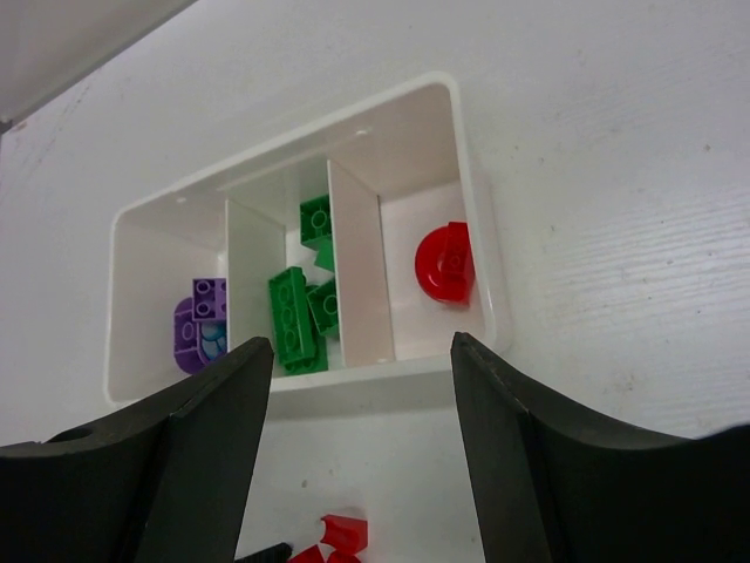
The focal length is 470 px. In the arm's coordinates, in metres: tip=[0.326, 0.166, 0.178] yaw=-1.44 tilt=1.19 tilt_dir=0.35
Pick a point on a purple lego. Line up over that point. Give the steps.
Purple lego: pixel (209, 290)
Going straight down, the gripper lands at: (434, 360)
Offset right in the image ≈ -0.187 m
Offset up in the image ≈ 0.065 m
Image right, in the arm's axes = (cos(yaw), sin(yaw)) = (cos(-1.44), sin(-1.44)) = (0.130, -0.991)
Image up, in the arm's axes = (-sin(yaw), cos(yaw)) = (0.991, 0.130)
Move = offset right × image right + offset up × image up = -0.187 × (0.130, -0.991) + 0.065 × (0.991, 0.130) = (0.040, 0.194) m
New position = tip + move = (0.326, 0.166) + (0.040, 0.194) = (0.366, 0.360) m
Distance to move = √(0.040² + 0.194²) = 0.198 m
Lined up before moving (within 0.02 m)? 0.198 ≥ 0.02, so no
